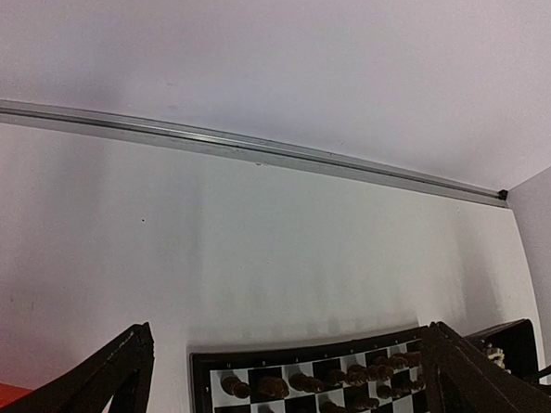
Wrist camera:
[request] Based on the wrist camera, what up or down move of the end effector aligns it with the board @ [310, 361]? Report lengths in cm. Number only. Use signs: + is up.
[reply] -17.3
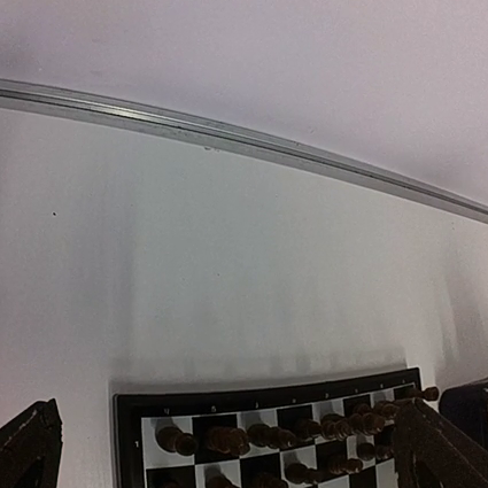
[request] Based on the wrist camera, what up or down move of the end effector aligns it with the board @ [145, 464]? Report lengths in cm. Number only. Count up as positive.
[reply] -12.5
